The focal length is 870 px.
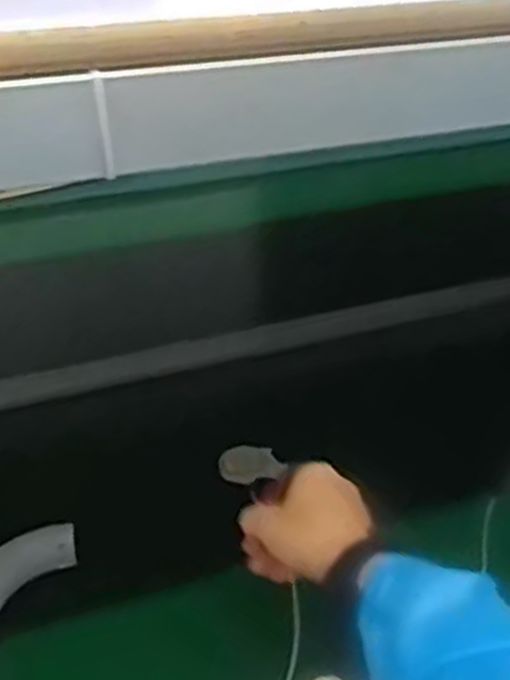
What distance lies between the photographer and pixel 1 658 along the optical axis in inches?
24.26

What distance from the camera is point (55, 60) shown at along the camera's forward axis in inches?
12.28

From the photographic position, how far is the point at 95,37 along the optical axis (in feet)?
1.02

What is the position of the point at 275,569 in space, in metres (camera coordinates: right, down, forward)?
(0.014, 0.166, 0.638)

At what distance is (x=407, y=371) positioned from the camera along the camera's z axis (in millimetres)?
2133

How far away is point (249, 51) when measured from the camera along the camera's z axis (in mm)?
337

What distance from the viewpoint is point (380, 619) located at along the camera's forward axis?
47.5 centimetres

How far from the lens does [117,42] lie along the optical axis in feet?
1.04

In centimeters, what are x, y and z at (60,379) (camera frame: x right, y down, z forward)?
(-20.6, 4.1, 92.3)

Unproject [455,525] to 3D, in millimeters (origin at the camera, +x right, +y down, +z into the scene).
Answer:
(166, 153, 734)

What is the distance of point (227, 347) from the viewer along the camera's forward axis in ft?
3.16

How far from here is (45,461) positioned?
1.53 metres
